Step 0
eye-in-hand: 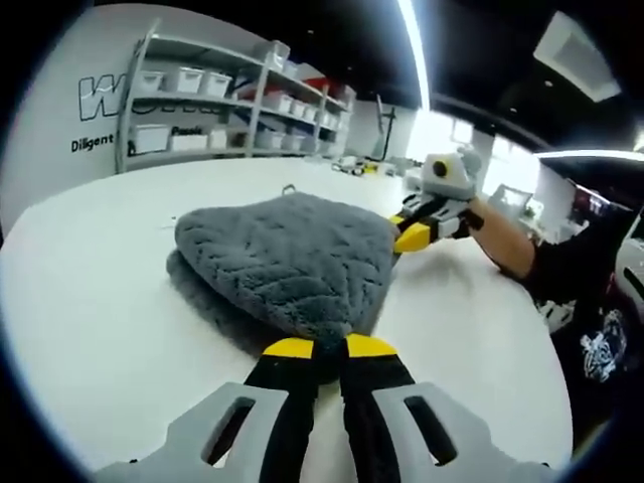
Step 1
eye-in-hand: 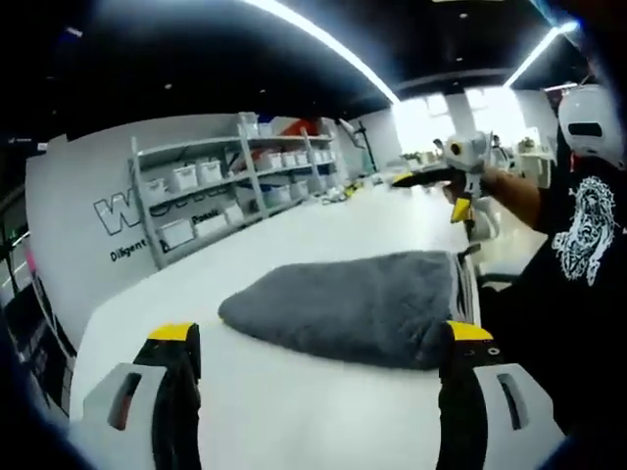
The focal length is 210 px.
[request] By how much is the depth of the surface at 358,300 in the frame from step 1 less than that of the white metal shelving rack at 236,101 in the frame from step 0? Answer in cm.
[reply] 155.9
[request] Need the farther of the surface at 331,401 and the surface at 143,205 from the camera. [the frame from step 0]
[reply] surface at 143,205
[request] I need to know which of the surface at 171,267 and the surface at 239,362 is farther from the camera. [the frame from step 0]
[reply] surface at 171,267
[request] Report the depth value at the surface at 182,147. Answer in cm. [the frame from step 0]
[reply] 173.3
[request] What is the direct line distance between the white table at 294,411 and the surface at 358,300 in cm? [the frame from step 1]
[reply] 14.3
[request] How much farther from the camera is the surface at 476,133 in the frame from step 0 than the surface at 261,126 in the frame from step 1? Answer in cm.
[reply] 121.3
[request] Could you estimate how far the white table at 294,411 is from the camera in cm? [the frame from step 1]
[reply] 12.9
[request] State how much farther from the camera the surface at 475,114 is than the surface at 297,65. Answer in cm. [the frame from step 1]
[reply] 109.5
